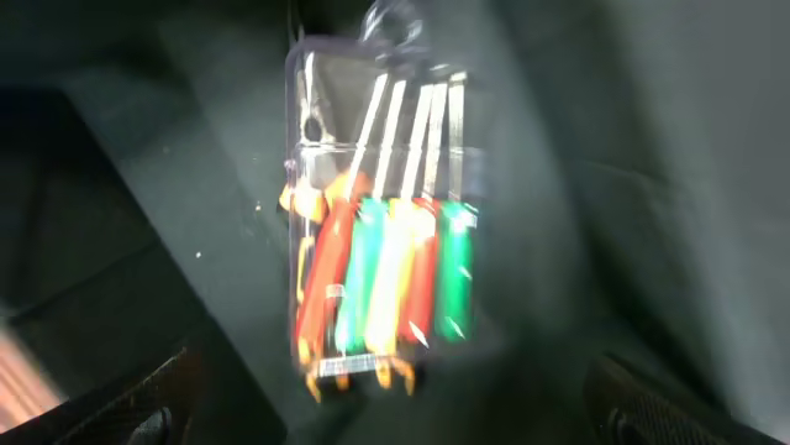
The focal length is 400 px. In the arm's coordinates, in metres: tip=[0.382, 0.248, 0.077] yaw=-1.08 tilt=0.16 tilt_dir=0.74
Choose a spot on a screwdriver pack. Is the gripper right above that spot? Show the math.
Screwdriver pack: at (384, 223)
Going straight down, the gripper lands at: (397, 276)
Offset right in the picture ≈ -0.005 m
Offset up in the picture ≈ 0.018 m
Picture right, in the arm's axes = (cos(yaw), sin(yaw)) = (cos(-1.08), sin(-1.08)) = (0.471, -0.882)
Picture up, in the arm's axes = (-sin(yaw), cos(yaw)) = (0.882, 0.471)
Move = offset right × picture right + offset up × picture up = -0.005 × (0.471, -0.882) + 0.018 × (0.882, 0.471) = (0.014, 0.013) m
New position = tip + move = (0.382, 0.248) + (0.014, 0.013) = (0.396, 0.261) m
Length of the move = √(0.014² + 0.013²) = 0.019 m
Lined up (within 0.02 m)? 0.019 < 0.02, so yes
